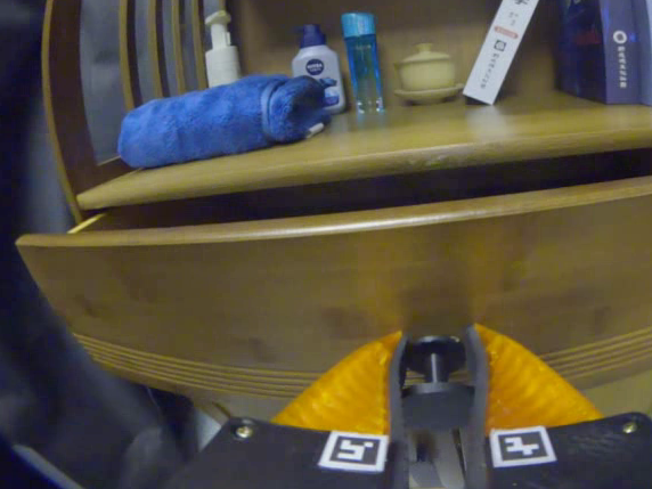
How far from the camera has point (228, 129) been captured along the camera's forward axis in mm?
259

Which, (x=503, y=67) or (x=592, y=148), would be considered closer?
(x=592, y=148)

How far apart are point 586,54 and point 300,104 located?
0.925 ft

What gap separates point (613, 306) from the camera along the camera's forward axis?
0.407ft

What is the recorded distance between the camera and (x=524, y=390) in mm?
91

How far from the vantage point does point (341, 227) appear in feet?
0.433

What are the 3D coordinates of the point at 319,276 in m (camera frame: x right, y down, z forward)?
(-0.003, 0.014, 0.143)

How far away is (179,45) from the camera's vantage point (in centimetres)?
36.7

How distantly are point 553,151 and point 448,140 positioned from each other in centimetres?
5.9

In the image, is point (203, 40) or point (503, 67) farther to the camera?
point (203, 40)

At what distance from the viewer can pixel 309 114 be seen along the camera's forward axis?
0.297 meters

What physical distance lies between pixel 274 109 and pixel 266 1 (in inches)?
14.06

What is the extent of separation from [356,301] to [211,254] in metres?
0.063

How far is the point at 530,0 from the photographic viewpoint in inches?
9.47

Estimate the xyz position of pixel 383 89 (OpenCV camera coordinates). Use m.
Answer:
(0.070, -0.243, 0.468)

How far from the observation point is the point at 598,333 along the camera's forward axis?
5.22 inches

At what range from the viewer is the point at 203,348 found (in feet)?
0.610

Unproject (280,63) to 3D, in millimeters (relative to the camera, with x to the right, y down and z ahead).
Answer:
(-84, -297, 492)

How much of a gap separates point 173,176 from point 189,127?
0.148ft

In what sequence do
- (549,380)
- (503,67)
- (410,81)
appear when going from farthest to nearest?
(410,81), (503,67), (549,380)

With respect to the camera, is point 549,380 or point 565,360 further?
point 565,360

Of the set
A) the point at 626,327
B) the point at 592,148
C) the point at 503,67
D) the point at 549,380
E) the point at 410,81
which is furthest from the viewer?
the point at 410,81

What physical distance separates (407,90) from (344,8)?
0.191m
